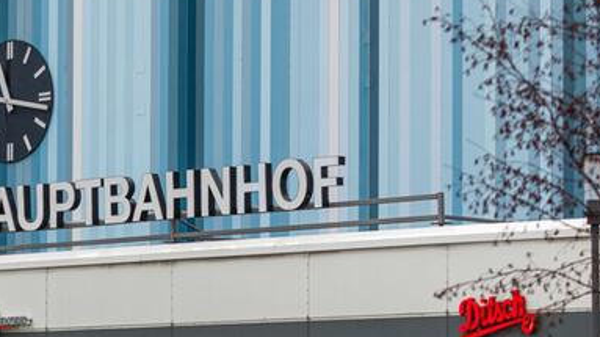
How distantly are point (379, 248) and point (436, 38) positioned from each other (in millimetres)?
8970

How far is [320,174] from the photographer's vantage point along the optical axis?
125 ft

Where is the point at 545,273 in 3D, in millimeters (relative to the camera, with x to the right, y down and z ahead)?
(1283, 551, 11320)

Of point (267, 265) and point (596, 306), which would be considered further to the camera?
point (267, 265)

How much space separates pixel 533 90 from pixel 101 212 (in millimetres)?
31060

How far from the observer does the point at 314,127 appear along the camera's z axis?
43.2 meters

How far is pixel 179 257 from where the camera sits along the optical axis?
3673 centimetres

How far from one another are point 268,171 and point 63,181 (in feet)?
22.7

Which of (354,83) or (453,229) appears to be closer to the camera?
(453,229)

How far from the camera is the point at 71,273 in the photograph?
37.8 m

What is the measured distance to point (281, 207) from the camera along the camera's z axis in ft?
127

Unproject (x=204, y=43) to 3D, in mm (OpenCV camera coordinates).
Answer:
(-1955, -2565, 43912)

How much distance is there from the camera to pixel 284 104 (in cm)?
4336

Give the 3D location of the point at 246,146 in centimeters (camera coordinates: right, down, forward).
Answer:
(-108, -45, 4362)

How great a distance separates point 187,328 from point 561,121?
25184mm

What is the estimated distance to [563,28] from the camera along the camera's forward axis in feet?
36.5

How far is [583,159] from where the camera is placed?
10707 mm

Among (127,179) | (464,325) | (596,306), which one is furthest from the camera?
(127,179)

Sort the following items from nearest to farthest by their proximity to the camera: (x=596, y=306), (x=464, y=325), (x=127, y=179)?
(x=596, y=306) < (x=464, y=325) < (x=127, y=179)

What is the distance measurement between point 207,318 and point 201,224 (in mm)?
6498

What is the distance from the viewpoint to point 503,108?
10.8 metres

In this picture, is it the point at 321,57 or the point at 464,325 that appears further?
the point at 321,57

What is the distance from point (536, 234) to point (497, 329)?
1762 mm
